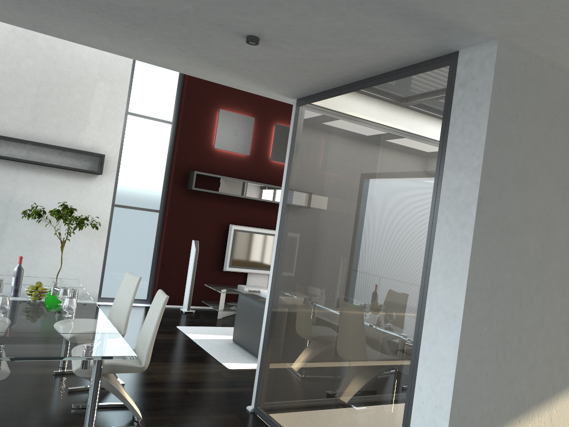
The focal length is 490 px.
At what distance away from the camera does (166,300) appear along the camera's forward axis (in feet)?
12.0

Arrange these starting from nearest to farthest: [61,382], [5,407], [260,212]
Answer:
[5,407]
[61,382]
[260,212]

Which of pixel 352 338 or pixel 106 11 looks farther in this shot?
pixel 352 338

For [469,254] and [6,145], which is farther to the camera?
[6,145]

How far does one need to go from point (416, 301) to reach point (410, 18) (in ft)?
4.92

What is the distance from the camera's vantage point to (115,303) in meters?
4.60

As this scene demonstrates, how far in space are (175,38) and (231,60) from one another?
444 mm

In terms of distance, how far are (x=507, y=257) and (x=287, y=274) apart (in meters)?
1.83

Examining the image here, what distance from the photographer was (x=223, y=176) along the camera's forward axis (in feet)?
27.0

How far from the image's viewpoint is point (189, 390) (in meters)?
4.49

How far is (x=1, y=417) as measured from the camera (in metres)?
3.46

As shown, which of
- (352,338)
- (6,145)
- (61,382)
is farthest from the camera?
(6,145)

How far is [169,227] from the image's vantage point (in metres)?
8.14

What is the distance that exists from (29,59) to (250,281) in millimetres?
4907

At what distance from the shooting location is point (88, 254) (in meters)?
7.53

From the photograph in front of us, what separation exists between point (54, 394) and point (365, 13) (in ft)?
12.0

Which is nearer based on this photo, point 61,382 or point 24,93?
point 61,382

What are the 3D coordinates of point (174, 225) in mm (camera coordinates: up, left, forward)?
(-198, 1829, 8170)

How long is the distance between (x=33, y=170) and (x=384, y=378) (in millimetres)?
6154

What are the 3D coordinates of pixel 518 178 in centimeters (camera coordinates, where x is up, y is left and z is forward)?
(19, -126, 265)

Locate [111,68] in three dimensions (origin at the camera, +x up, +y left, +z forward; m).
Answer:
(2.23, 2.66, 7.57)

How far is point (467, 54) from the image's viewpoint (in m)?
2.68

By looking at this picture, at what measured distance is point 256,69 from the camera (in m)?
3.59
